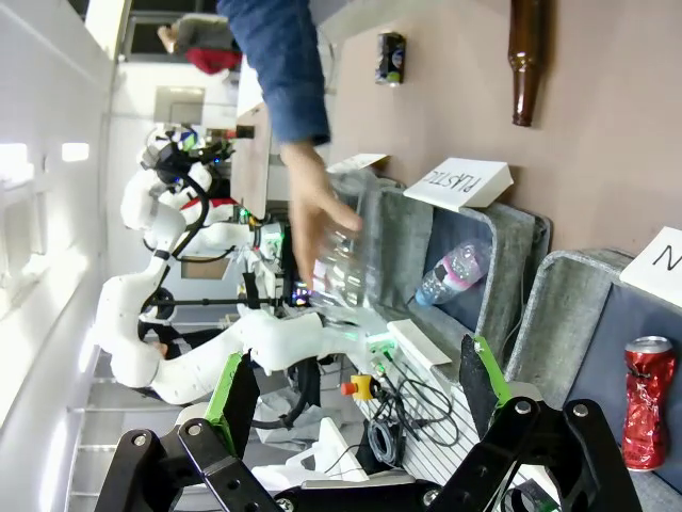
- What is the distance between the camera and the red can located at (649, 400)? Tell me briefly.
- The distance between the lens and the red can located at (649, 400) is 27 cm.
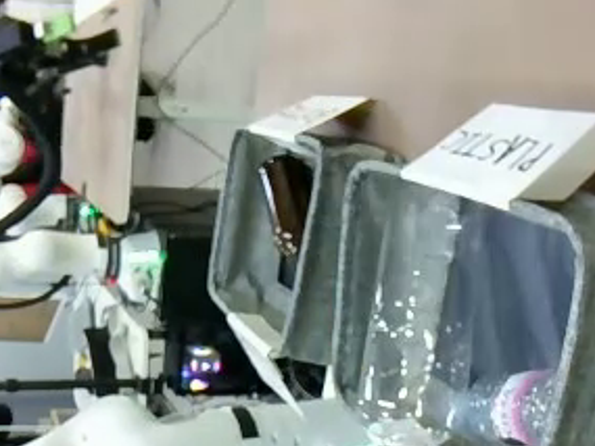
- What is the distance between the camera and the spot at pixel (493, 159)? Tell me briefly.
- The distance between the lens and the spot at pixel (493, 159) is 50 cm.
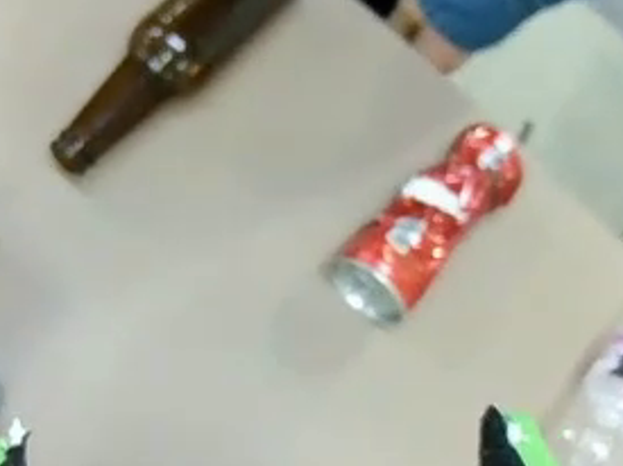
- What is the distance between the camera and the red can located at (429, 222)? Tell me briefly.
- The distance between the lens and the red can located at (429, 222) is 46 cm.
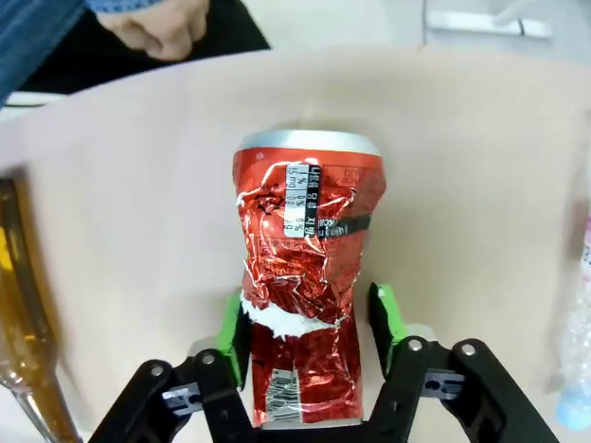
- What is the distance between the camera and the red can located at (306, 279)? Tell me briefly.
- The distance between the lens and the red can located at (306, 279) is 10 cm.
